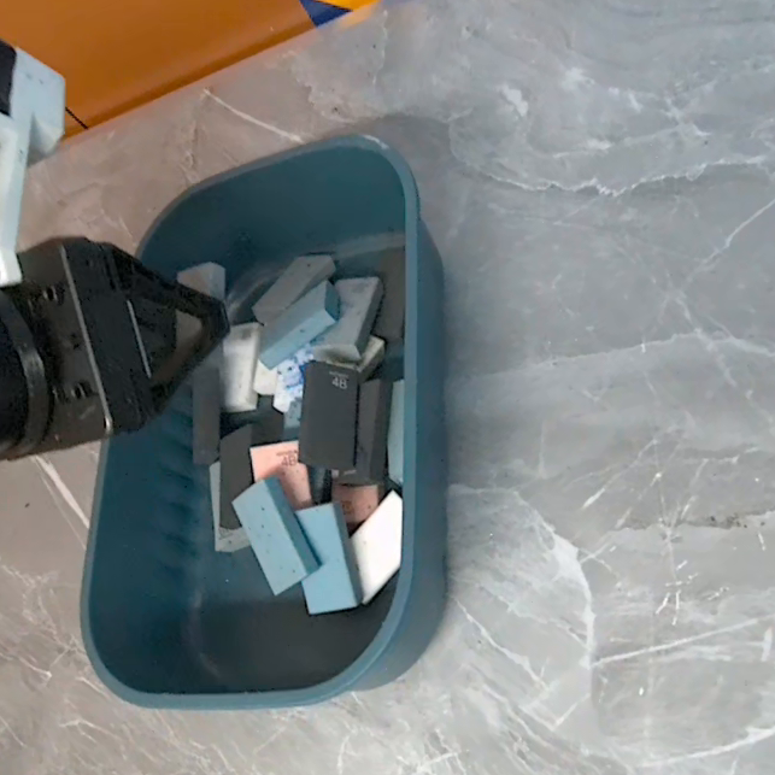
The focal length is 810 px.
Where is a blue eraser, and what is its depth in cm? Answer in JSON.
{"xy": [282, 550], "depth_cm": 35.4}
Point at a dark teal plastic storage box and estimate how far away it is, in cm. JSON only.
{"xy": [194, 640], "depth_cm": 40.3}
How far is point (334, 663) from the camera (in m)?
0.37
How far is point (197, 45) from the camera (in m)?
0.56
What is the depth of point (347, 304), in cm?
40.0
